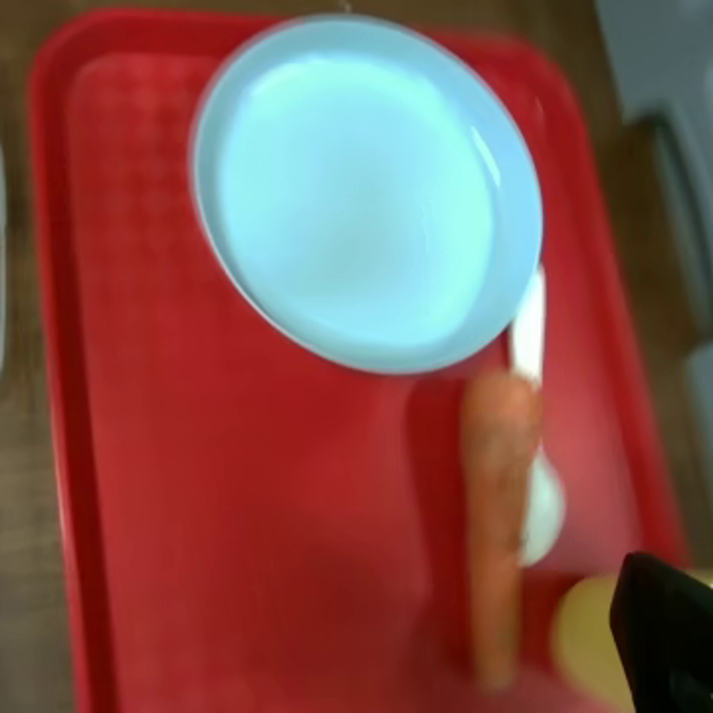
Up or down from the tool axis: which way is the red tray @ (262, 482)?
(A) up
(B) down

(B)

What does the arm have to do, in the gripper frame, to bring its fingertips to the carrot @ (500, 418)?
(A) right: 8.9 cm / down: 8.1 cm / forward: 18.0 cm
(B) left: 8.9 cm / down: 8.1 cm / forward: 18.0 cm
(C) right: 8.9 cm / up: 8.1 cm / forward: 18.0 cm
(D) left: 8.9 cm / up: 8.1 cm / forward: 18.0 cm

(A)

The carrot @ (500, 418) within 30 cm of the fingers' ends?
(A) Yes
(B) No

(A)

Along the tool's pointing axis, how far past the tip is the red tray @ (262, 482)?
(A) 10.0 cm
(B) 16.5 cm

(B)

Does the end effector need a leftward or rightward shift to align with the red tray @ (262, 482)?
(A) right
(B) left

(B)

